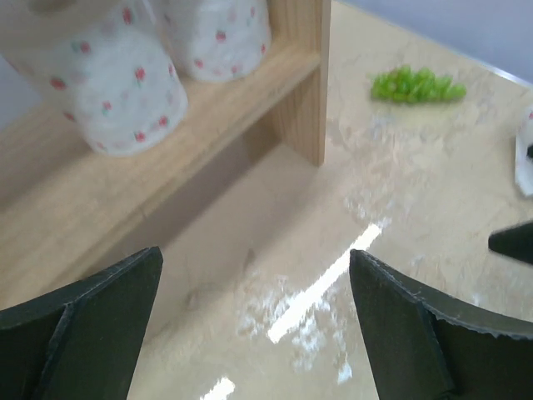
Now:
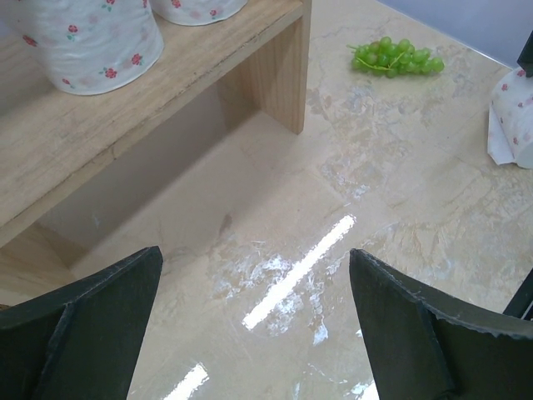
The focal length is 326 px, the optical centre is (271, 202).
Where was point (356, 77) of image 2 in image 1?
[376, 106]
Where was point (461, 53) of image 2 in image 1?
[484, 77]
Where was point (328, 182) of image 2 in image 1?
[349, 216]
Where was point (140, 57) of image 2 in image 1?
[166, 119]
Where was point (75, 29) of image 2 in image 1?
[109, 106]
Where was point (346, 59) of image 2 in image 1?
[365, 87]
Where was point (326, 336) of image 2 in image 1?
[350, 375]
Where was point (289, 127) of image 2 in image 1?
[309, 160]
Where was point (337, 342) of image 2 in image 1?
[361, 382]
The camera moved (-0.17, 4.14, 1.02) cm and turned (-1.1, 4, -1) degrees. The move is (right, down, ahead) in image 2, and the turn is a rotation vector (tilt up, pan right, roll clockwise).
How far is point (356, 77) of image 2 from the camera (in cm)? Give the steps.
Match in image 1: (376, 106)
Lens distortion: small
With the camera's turn undone = (376, 106) rotated by (1.1, -4, 1) degrees = (354, 103)
Shift in y = 103 - 77 = 26 px
Pixels from centre = 103 - 202 = -99 px
Depth = (focal length × move down - pixels from centre × move ahead) / shift = (326 × 4.14 - (-99) × 1.02) / 26 = (1349.64 - (-100.98)) / 26 = 1450.62 / 26 = 55.8 cm
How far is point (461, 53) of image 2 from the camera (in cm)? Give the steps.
Match in image 1: (484, 77)
Lens distortion: small
With the camera's turn undone = (484, 77) rotated by (1.1, -4, 1) degrees = (456, 79)
Shift in y = 79 - 53 = 26 px
Pixels from centre = 79 - 202 = -123 px
Depth = (focal length × move down - pixels from centre × move ahead) / shift = (326 × 4.14 - (-123) × 1.02) / 26 = (1349.64 - (-125.46)) / 26 = 1475.1 / 26 = 56.7 cm
